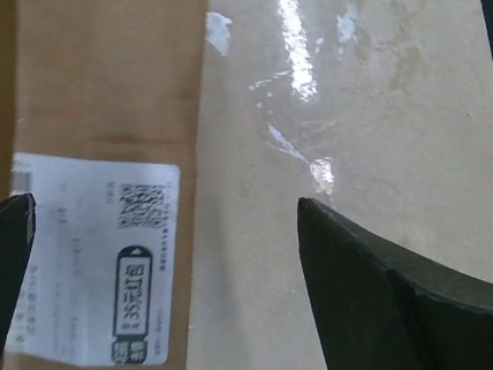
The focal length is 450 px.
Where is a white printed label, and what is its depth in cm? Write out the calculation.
Pixel: (93, 308)
Endpoints: (83, 366), (97, 161)
Size in pixels = √((97 - 83)² + (366 - 161)²) = 205 px
Actual size ≈ 7.6 cm
Distance from the camera = focal length × actual size / size in pixels = 450 × 7.6 / 205 = 16.7 cm
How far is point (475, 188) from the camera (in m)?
0.242
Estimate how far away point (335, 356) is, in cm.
11.1
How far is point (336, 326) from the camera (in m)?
0.110
